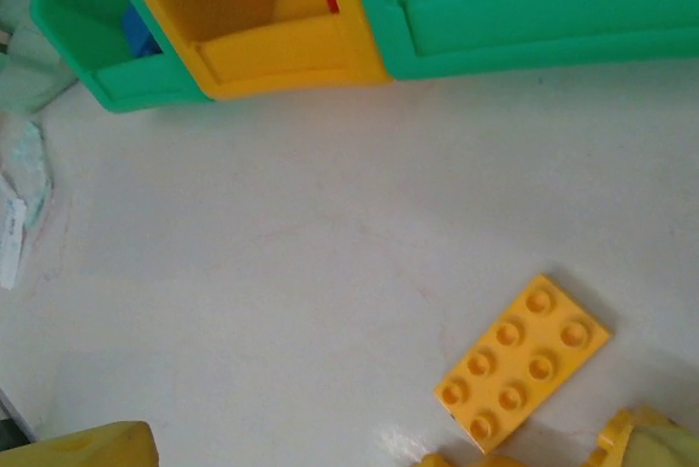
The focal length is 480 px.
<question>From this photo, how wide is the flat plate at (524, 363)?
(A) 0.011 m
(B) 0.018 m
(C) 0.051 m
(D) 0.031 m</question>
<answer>D</answer>
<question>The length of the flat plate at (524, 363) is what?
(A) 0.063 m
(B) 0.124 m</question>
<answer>A</answer>
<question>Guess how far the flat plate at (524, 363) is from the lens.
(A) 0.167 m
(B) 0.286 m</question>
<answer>A</answer>
